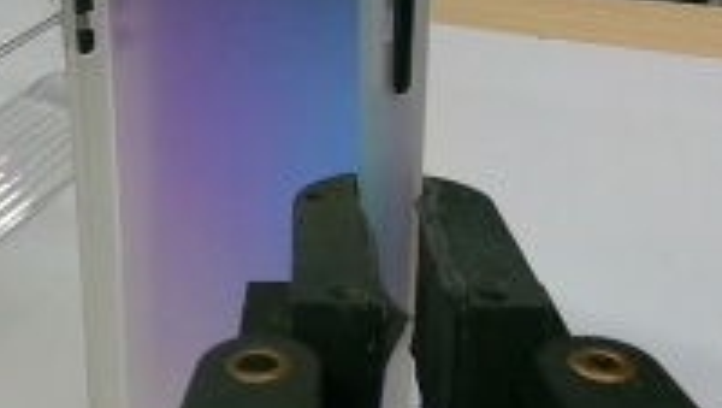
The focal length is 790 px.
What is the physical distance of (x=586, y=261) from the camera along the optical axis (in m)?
0.280

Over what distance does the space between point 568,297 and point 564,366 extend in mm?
205

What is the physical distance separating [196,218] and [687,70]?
11.98 inches

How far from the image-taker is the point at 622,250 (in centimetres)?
28.2

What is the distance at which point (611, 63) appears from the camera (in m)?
0.378

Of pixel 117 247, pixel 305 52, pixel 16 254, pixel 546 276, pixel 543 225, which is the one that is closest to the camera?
pixel 305 52

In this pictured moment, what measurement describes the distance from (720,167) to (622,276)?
0.073m

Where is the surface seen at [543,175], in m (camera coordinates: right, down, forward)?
(0.073, -0.012, 0.320)

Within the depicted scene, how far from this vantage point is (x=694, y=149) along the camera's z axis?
320 millimetres

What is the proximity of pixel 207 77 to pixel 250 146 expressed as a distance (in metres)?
0.012

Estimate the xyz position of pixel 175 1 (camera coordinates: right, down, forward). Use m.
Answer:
(-0.026, -0.028, 0.107)

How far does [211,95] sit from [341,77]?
2.0cm

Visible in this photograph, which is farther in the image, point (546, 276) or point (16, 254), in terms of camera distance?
point (16, 254)

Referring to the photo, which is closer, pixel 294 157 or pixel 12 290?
pixel 294 157

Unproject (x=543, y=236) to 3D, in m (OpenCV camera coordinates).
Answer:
(0.067, 0.012, 0.293)

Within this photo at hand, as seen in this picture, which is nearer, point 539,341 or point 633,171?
point 539,341

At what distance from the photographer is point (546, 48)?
39.6cm

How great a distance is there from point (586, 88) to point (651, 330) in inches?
5.72

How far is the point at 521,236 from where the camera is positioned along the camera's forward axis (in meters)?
0.294

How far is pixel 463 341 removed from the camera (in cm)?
7.3

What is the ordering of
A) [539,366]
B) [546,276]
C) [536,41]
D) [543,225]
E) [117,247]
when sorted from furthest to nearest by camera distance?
[536,41]
[543,225]
[546,276]
[117,247]
[539,366]

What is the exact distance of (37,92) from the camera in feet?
1.398

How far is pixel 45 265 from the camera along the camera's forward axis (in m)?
0.312
